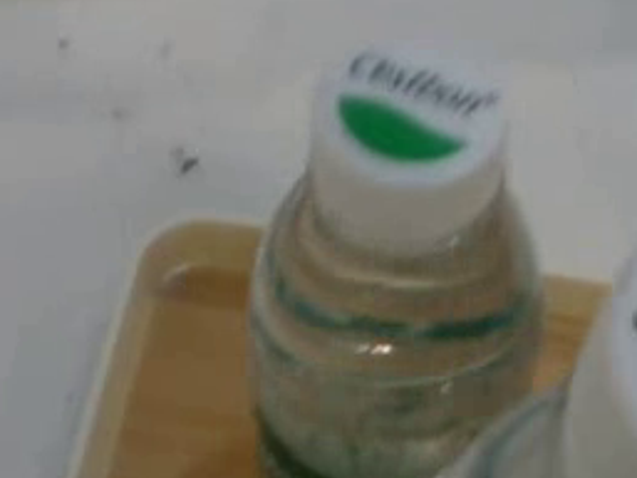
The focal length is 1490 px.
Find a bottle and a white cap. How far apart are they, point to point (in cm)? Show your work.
Bottle: pixel (397, 291), depth ≈ 25.7 cm
White cap: pixel (407, 125), depth ≈ 23.5 cm
Gap across the image ≈ 2.4 cm
Depth gap = 25.7 − 23.5 = 2.2 cm
Distance = √(gap across the image² + depth gap²) = √(2.4² + 2.2²) = 3.3 cm
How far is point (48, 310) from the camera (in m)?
0.44
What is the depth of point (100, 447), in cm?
41.3
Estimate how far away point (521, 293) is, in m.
0.27
